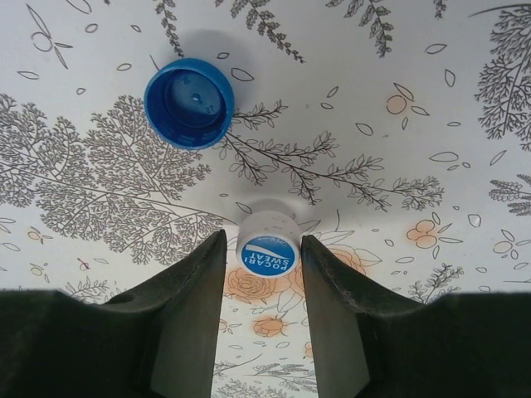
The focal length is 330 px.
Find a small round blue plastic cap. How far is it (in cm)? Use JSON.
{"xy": [188, 97], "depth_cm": 12.4}
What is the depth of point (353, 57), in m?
0.11
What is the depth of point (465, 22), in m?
0.11
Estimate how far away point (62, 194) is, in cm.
15.3
